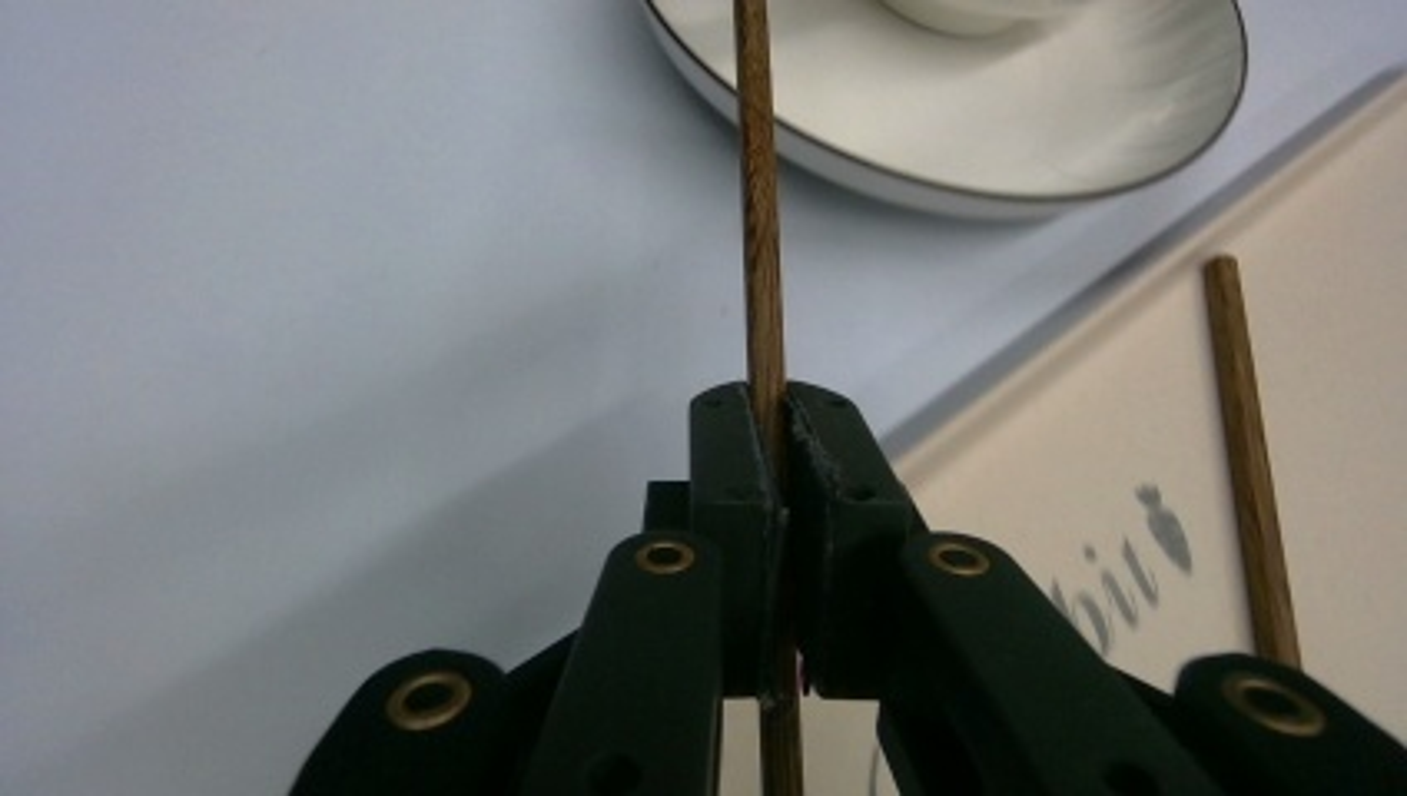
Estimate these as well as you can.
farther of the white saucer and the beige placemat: white saucer
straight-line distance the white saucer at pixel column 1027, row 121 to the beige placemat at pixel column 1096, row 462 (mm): 106
